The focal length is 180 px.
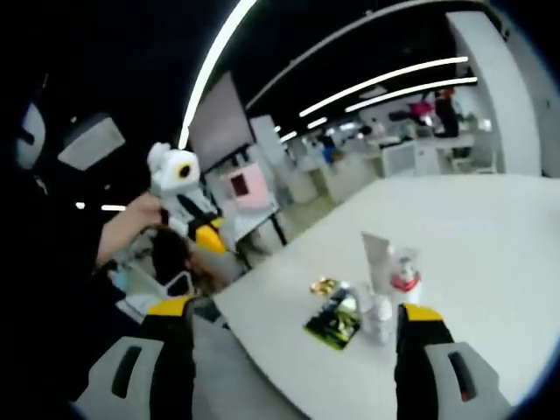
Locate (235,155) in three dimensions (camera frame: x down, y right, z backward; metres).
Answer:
(-0.269, -0.229, -0.717)

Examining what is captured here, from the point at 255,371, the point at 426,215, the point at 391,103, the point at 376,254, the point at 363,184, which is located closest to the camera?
the point at 376,254

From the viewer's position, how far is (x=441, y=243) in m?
0.385

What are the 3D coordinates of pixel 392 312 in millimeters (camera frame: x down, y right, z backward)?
(137, 149, -219)

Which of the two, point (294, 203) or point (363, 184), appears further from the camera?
point (294, 203)

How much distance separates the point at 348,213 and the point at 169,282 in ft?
5.062

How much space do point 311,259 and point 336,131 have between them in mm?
5102

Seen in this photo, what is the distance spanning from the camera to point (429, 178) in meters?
0.826

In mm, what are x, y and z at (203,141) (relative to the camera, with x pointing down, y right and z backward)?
(-434, -483, -879)

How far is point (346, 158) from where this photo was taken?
8.734 ft

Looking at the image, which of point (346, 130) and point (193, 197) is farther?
point (346, 130)

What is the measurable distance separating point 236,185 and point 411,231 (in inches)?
33.60

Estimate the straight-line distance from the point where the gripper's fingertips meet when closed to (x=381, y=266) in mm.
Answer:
172

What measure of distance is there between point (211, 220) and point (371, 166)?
8.608 feet

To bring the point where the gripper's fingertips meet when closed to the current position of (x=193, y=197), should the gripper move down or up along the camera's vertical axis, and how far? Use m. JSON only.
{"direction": "up", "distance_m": 0.092}

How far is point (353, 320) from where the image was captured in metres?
0.317

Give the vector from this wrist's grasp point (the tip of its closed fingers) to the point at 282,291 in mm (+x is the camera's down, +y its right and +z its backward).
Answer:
(150, -36, -375)

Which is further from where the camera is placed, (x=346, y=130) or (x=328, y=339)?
(x=346, y=130)

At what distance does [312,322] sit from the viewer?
0.356 meters

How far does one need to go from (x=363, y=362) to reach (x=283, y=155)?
4.694 m

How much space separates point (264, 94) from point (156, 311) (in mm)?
4566

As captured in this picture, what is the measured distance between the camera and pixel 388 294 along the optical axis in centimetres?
23.3

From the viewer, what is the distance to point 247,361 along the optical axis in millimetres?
317

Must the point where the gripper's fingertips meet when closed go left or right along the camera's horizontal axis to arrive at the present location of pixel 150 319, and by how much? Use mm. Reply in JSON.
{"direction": "left", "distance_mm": 84}

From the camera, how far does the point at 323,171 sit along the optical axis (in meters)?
3.023

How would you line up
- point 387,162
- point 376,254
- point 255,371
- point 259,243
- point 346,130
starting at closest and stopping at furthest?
point 376,254, point 255,371, point 387,162, point 259,243, point 346,130

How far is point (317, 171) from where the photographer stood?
367.2cm
